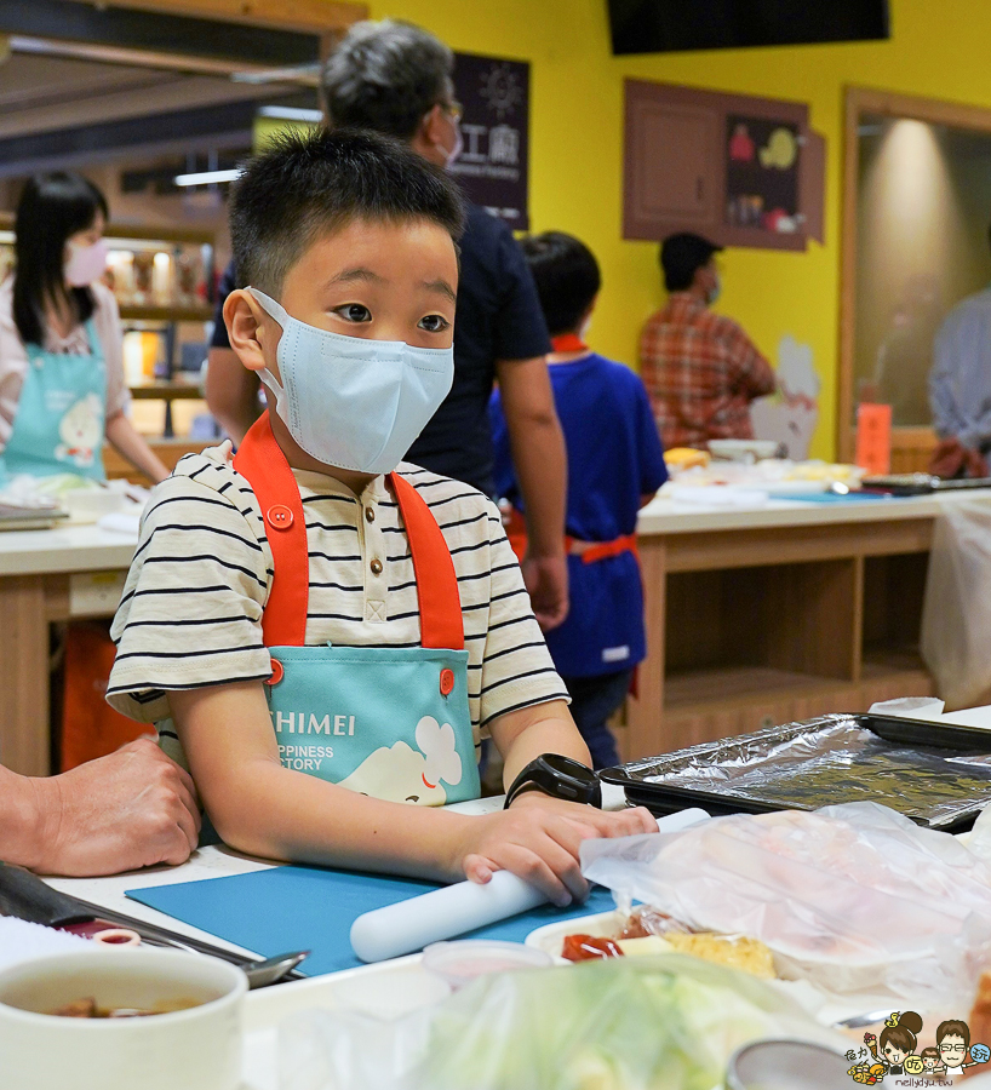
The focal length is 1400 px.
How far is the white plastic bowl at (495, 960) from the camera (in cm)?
65.9
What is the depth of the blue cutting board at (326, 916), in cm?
92.2
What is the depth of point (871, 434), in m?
4.449
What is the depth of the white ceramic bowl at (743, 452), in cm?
435.2
